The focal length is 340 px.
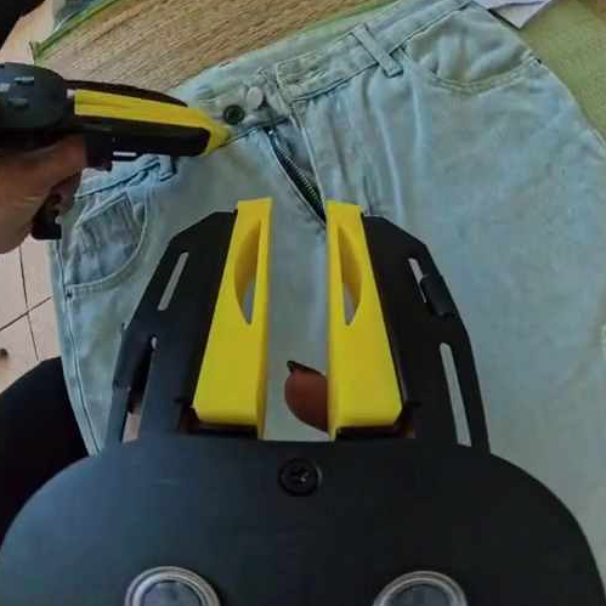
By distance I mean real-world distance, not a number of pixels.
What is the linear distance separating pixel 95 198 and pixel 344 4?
12.47 inches

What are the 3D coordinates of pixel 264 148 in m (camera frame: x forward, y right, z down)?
(0.242, -0.031, -0.117)

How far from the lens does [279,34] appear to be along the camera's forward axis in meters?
0.26

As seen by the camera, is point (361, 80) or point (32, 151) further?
point (361, 80)

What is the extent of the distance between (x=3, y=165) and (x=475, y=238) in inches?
11.96

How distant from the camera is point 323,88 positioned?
0.24m

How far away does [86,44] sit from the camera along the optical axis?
11.55 inches

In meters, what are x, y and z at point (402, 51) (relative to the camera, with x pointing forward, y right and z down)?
(0.230, 0.089, -0.211)

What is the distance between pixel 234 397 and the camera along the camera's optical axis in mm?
68

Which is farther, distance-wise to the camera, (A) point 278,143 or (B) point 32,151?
(A) point 278,143

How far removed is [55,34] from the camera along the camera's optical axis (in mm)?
292

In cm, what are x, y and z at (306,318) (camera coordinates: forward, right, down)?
(23.2, 0.2, 1.1)

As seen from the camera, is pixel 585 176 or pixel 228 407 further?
pixel 585 176

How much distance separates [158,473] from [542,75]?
0.35 metres

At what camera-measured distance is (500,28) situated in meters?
0.21

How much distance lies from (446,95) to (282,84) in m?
0.14

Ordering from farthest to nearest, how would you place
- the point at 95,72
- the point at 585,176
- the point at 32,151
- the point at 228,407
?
1. the point at 95,72
2. the point at 585,176
3. the point at 32,151
4. the point at 228,407

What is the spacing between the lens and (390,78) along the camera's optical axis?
0.23 metres

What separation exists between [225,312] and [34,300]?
1245mm

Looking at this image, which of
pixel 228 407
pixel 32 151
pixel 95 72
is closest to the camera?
pixel 228 407

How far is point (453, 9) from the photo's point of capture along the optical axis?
215mm

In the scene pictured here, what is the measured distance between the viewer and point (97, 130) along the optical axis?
0.504ft

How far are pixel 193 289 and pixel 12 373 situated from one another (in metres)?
1.36
